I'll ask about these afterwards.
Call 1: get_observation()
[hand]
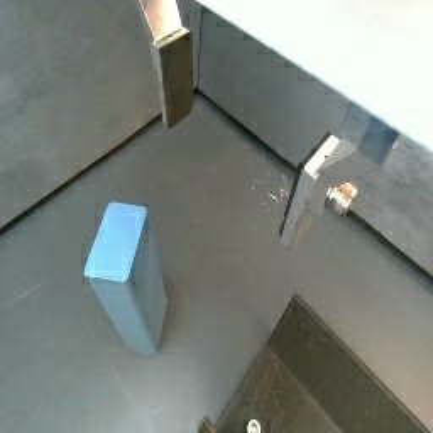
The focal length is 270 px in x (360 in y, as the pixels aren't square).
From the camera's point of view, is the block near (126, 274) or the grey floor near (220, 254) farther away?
the grey floor

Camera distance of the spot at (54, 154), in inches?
11.5 inches

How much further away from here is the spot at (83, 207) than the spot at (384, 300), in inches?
2.0 inches

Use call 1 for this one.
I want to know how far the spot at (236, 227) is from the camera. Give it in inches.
11.2 inches

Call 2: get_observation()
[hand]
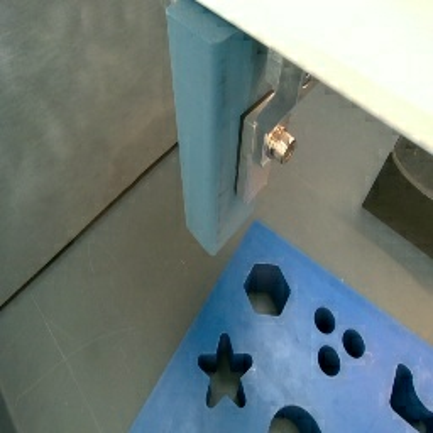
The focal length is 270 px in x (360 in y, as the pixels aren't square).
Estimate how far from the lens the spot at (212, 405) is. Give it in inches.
9.9 inches

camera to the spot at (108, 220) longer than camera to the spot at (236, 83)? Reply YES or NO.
YES

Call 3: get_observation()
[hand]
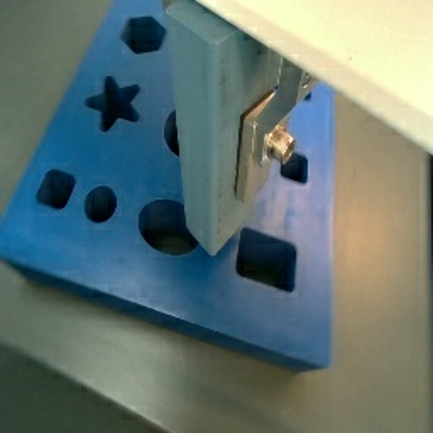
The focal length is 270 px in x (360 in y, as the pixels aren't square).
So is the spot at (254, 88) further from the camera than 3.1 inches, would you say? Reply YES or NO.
YES

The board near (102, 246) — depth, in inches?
7.0 inches

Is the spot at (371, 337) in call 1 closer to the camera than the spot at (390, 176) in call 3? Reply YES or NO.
YES

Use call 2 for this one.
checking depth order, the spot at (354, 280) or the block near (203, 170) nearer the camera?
the block near (203, 170)

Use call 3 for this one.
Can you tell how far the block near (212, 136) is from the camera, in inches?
4.2 inches

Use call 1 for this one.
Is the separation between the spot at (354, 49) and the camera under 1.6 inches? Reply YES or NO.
NO

